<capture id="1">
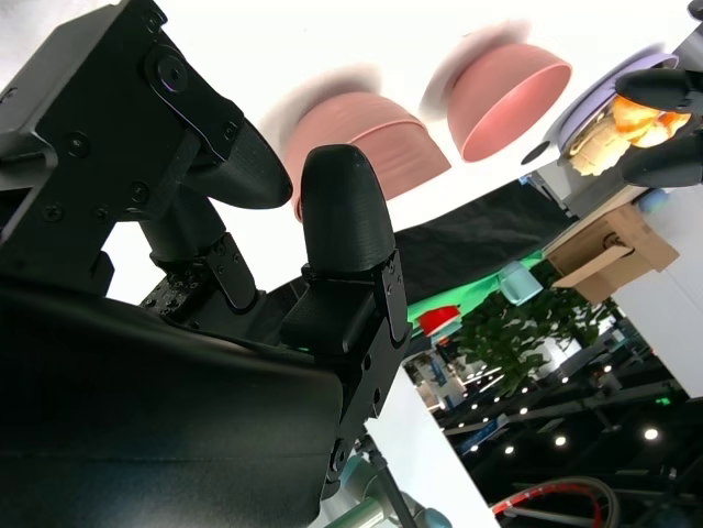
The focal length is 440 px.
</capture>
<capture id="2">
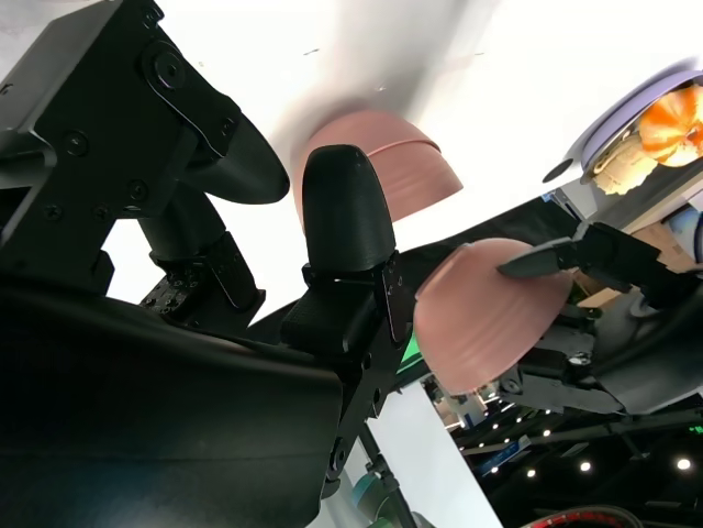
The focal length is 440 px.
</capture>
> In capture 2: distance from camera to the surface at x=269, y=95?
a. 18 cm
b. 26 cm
b
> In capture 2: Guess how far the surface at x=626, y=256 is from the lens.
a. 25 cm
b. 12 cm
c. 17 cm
a
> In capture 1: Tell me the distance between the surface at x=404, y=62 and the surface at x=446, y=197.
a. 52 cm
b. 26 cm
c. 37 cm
c
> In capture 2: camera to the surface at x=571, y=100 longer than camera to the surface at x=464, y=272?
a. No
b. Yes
b
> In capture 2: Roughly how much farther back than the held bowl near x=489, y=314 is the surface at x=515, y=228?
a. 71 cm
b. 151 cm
a
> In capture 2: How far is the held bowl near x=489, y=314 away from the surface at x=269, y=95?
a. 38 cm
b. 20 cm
b
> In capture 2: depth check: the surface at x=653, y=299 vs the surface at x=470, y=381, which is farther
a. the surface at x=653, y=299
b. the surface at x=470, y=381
b
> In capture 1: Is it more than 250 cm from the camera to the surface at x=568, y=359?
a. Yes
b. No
a
